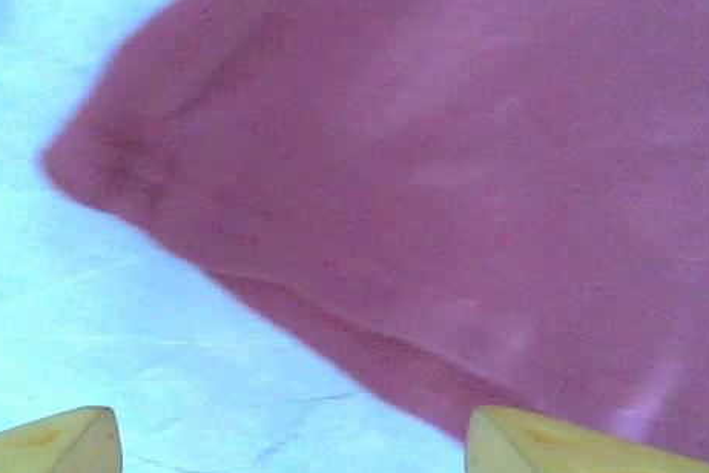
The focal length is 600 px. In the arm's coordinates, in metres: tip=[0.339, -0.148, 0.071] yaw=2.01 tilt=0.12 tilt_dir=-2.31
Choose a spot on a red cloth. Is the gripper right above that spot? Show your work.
Red cloth: pixel (459, 115)
Going straight down, the gripper lands at: (302, 282)
Error right in the picture ≈ 0.033 m
Error up in the picture ≈ 0.041 m
Picture right, in the arm's axes = (cos(yaw), sin(yaw)) = (cos(2.01), sin(2.01)) = (-0.425, 0.905)
Picture up, in the arm's axes = (-sin(yaw), cos(yaw)) = (-0.905, -0.425)
Move = error right * picture right + error up * picture up = 0.033 * (-0.425, 0.905) + 0.041 * (-0.905, -0.425) = (-0.051, 0.012) m
Target = tip + move = (0.339, -0.148) + (-0.051, 0.012) = (0.288, -0.136) m
Distance to move = sqrt((-0.051)^2 + 0.012^2) = 0.052 m
Lined up (within 0.02 m)? 0.052 >= 0.02, so no
